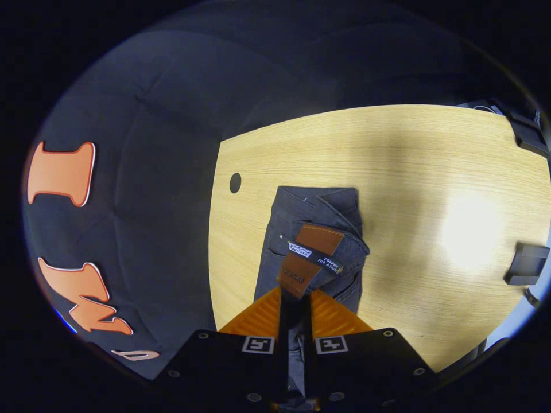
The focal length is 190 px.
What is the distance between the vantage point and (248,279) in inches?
16.24

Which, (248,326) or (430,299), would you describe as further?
(430,299)

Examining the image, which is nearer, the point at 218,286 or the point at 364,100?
the point at 218,286

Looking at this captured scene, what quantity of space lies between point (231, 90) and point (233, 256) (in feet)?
1.906

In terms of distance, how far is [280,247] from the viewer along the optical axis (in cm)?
32.2

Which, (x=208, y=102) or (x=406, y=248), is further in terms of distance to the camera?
(x=208, y=102)

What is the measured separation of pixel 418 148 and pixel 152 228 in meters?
0.600

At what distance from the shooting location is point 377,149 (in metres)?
0.213

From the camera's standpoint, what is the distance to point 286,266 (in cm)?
13.9

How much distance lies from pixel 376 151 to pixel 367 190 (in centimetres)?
6.4

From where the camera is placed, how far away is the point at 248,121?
624 millimetres

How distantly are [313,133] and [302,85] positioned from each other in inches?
16.80

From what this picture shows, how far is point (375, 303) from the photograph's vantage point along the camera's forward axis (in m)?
0.195

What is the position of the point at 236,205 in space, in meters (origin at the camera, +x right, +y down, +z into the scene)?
(-0.100, -0.003, 0.463)

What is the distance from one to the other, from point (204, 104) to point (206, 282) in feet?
2.236

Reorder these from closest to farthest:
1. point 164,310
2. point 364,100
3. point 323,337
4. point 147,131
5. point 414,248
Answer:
point 323,337, point 414,248, point 147,131, point 164,310, point 364,100

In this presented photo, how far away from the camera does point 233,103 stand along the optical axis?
0.533m

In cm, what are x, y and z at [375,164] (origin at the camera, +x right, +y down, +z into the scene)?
(13.2, -6.4, 21.6)

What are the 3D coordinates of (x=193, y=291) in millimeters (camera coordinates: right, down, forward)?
(-299, 335, 545)

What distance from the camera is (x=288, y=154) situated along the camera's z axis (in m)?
0.342

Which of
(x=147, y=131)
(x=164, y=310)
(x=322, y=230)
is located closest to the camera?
(x=322, y=230)

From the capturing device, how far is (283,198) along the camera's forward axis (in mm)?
329

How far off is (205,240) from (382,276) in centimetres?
53.2
